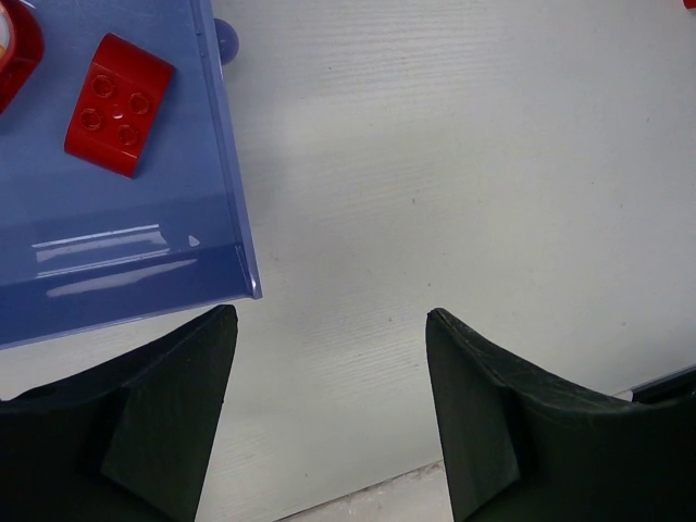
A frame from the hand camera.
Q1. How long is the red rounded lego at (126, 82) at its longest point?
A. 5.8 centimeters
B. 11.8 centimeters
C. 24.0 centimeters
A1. A. 5.8 centimeters

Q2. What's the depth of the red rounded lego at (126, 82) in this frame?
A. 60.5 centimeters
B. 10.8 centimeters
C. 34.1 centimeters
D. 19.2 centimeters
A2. D. 19.2 centimeters

